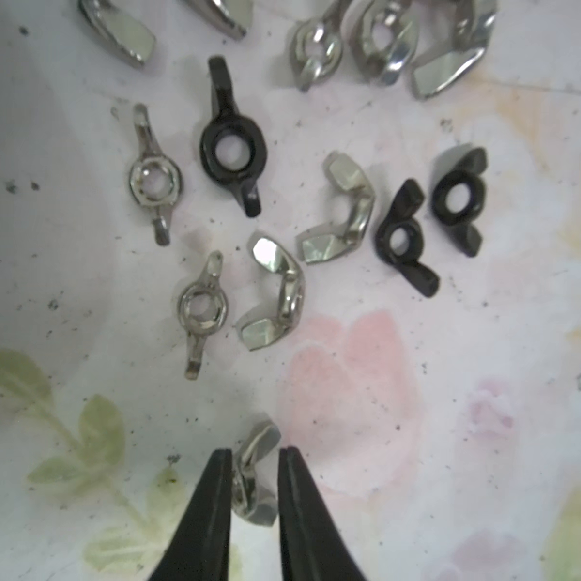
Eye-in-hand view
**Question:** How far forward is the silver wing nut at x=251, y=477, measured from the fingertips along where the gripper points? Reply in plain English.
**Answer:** That'd be 0.3 inches.

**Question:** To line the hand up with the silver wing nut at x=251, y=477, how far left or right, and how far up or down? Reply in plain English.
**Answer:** 0.1 inches left and 0.6 inches down, roughly.

